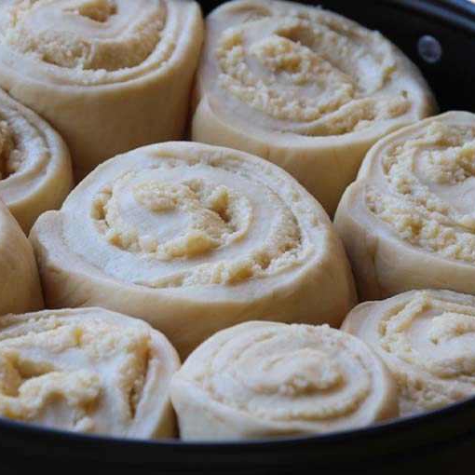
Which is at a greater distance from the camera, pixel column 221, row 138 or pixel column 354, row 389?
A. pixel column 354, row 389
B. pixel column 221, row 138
B
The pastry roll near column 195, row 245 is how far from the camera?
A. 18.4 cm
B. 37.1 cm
B
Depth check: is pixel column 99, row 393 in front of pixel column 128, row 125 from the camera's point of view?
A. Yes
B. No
A
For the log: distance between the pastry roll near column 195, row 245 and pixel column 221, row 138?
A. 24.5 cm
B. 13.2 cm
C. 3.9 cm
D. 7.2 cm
D
